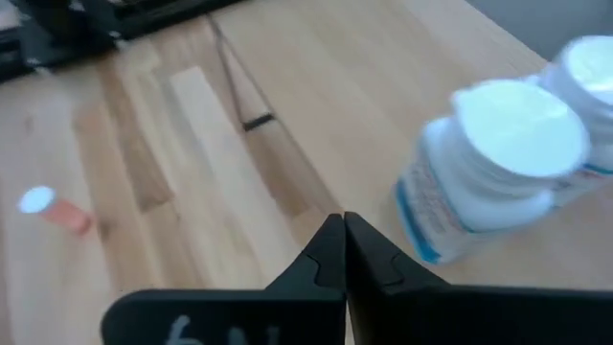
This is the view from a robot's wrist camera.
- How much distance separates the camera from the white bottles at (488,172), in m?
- That's 0.103 metres.
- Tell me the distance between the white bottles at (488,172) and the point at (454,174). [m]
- roughly 0.013 metres
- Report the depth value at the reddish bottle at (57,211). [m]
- Somewhere near 0.290 metres.
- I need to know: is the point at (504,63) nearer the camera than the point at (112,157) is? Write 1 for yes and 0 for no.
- 1
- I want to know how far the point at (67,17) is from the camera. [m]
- Roughly 0.419 metres.
